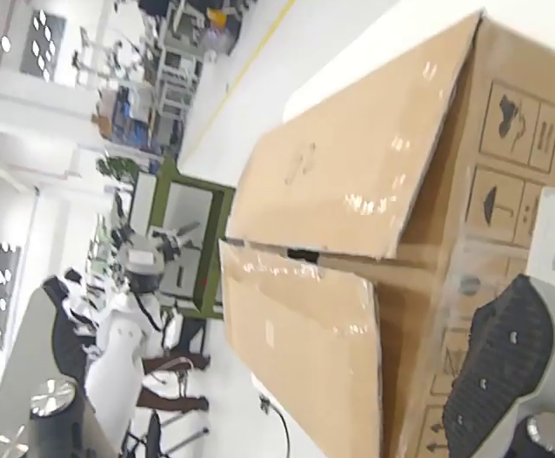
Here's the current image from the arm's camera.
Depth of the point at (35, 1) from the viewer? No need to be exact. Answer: Maybe 604 centimeters.
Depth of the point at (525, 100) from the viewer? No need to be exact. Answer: Maybe 20 centimeters.
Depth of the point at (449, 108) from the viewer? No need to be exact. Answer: Maybe 20 centimeters.
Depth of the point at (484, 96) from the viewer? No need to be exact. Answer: Maybe 19 centimeters.
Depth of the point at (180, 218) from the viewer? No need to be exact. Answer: Maybe 219 centimeters.
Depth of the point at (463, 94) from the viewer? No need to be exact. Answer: Maybe 20 centimeters.
